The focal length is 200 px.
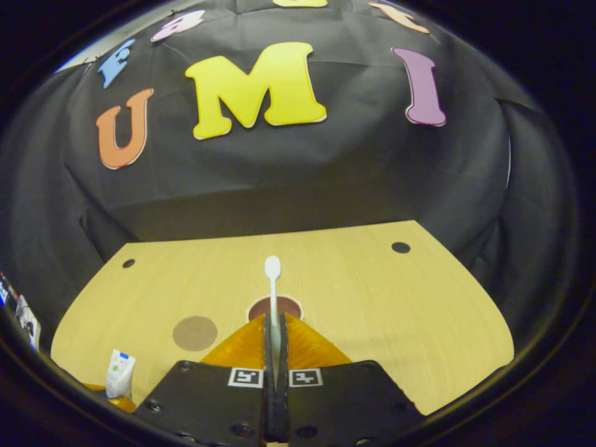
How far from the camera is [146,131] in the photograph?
42.1 centimetres

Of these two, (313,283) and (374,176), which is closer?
(313,283)

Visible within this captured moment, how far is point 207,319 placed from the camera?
1.042ft

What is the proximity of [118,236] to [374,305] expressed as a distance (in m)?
0.940

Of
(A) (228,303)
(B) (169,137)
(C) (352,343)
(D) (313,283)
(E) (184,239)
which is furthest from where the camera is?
(E) (184,239)

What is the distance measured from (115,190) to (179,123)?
1.270ft

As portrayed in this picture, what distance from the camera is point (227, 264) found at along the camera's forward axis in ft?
1.581

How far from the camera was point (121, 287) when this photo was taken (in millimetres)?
371

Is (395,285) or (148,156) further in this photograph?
(148,156)

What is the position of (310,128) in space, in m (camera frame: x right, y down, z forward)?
(0.035, -0.271, 0.449)

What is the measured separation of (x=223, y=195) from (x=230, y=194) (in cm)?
2.2

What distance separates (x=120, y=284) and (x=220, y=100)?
0.670 m

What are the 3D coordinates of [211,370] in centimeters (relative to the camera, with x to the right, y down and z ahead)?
(-3.5, 7.1, 5.6)

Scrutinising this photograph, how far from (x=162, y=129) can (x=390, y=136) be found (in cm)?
65.1

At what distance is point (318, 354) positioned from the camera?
0.083 m

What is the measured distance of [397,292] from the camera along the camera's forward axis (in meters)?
0.352

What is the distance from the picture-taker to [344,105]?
0.410 m

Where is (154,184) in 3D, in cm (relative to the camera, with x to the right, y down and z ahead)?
(-44.8, -14.7, 49.7)

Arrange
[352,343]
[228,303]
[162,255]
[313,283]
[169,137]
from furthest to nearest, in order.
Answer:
[162,255] → [169,137] → [313,283] → [228,303] → [352,343]

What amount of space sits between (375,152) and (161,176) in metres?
0.628

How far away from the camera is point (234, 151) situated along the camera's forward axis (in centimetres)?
47.8

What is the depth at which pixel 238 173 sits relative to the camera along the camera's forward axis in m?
0.506

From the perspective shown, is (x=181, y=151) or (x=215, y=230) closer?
(x=181, y=151)
